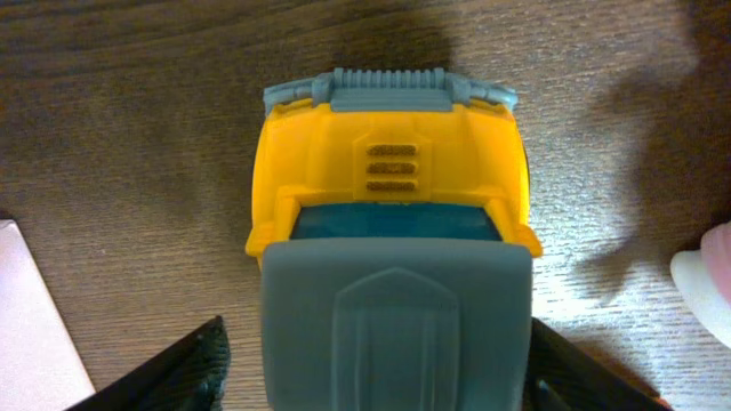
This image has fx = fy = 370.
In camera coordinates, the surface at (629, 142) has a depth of 11 centimetres.
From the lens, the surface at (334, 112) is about 7 centimetres away.
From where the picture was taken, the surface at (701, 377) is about 14 centimetres away.
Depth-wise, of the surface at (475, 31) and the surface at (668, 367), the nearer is the surface at (475, 31).
